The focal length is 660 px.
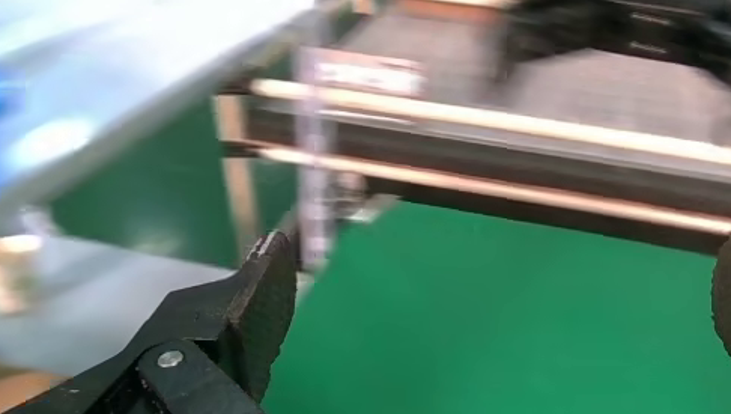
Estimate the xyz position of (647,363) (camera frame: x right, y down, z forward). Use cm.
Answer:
(27.1, 15.1, 59.3)

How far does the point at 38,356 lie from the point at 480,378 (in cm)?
52.8

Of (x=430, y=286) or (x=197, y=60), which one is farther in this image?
(x=430, y=286)

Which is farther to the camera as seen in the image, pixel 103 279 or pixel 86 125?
pixel 103 279

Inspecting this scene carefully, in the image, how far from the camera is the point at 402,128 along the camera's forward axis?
3.418ft

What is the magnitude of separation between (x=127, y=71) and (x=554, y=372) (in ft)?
1.461

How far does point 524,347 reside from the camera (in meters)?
0.622

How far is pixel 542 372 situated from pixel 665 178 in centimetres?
44.9

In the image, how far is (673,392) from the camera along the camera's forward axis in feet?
1.848

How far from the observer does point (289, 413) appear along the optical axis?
1.877ft

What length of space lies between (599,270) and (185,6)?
0.509 meters

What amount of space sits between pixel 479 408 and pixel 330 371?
0.141 m

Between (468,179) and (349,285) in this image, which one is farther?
(468,179)

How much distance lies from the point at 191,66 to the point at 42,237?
0.584m

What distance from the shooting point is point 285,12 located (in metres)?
0.656

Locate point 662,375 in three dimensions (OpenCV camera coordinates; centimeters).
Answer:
(28.0, 16.0, 58.0)

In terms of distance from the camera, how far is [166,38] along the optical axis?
595 mm

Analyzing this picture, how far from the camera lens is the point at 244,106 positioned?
97.9 cm

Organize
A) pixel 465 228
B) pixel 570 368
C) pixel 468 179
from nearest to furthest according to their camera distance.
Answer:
pixel 570 368 → pixel 465 228 → pixel 468 179

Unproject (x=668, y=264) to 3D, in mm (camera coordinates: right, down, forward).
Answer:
(354, 67, 719)

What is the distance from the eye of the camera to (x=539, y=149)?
967 millimetres

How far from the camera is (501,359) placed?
612 millimetres

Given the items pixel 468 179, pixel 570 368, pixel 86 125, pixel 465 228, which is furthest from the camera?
pixel 468 179
